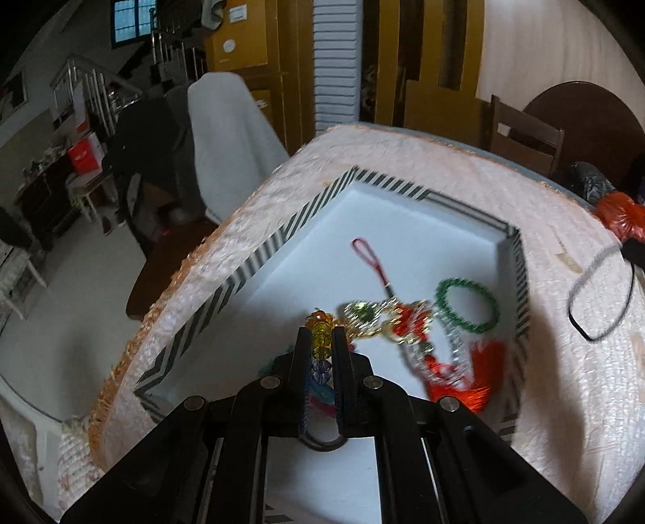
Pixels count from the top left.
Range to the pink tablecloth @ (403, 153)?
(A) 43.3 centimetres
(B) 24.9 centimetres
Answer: A
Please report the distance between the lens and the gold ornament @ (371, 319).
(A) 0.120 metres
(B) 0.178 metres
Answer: B
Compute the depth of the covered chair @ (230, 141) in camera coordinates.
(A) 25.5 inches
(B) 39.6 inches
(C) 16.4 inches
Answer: A
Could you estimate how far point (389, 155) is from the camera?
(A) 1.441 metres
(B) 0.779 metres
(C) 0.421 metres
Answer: C
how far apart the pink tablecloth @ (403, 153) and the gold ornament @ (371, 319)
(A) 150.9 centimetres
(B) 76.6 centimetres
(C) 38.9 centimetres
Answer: C
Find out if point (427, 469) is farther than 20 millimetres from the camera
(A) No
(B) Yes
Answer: B
